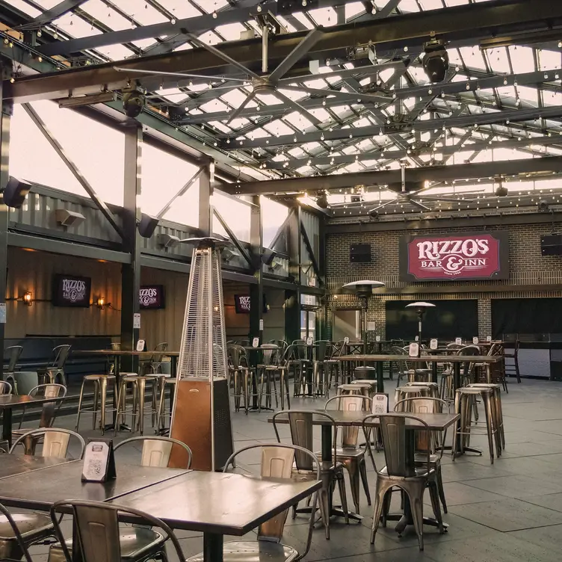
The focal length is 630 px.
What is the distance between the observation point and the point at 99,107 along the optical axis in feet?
31.8

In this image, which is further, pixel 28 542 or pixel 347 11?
pixel 347 11

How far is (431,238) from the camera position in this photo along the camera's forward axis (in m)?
17.5

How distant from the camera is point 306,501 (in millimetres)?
4625

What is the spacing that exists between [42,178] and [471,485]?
7.04m

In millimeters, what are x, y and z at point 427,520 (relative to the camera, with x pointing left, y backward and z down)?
(-960, -4152, 1566)

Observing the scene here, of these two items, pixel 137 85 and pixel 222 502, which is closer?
pixel 222 502

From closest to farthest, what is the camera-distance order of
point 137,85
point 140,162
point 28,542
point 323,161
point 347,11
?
point 28,542
point 137,85
point 347,11
point 140,162
point 323,161

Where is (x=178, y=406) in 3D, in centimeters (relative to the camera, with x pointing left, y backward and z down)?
(85, -525, 104)

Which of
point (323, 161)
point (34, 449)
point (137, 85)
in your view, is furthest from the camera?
point (323, 161)

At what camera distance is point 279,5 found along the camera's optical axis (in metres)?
6.16

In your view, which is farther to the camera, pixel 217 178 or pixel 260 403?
pixel 217 178

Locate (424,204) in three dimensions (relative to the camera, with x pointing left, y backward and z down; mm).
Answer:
(-3845, -16969, -2047)

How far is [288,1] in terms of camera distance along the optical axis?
6.12m

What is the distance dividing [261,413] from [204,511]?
745cm

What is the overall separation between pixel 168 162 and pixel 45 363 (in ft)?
14.2

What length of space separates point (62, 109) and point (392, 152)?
239 inches

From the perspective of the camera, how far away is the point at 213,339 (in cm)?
523

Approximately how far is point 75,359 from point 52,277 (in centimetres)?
164

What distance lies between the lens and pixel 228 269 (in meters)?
13.8

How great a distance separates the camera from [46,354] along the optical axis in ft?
38.1

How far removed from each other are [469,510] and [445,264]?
13342 mm

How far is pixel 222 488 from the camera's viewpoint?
2.61 meters
